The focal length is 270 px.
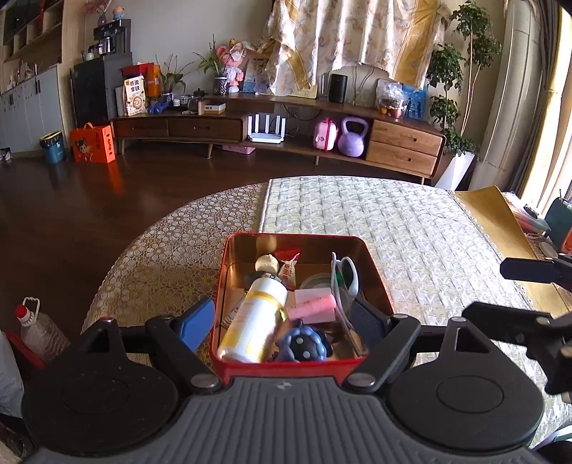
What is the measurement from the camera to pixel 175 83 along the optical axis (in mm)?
1788

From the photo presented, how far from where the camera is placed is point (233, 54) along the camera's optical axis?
1.545m

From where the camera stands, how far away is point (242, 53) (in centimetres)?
155.8

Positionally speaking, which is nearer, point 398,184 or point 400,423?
point 400,423

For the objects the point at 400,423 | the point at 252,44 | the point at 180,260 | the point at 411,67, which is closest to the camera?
the point at 400,423

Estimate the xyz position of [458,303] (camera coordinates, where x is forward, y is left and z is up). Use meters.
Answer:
(0.344, -0.273, -0.102)

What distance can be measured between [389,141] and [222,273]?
63.05 inches

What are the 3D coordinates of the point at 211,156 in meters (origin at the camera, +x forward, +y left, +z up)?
(1.893, 0.534, 0.614)

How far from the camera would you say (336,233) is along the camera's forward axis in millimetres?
460

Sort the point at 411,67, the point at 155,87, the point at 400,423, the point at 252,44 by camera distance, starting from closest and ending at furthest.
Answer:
the point at 400,423 → the point at 411,67 → the point at 252,44 → the point at 155,87

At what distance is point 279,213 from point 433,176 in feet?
5.157

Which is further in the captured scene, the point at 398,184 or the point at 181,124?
the point at 181,124

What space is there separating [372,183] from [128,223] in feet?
3.859

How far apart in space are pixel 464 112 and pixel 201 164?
1.920 metres

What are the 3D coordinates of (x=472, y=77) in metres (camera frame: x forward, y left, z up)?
(1.246, -1.299, 1.110)

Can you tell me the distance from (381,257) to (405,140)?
55.99 inches

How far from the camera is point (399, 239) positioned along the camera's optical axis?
464 millimetres

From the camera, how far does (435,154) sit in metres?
1.518

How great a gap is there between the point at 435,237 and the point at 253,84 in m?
1.748

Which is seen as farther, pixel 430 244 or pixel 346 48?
pixel 346 48

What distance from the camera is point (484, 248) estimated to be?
46.8 centimetres

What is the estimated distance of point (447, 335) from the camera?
0.072 m

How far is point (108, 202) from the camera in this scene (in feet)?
4.435
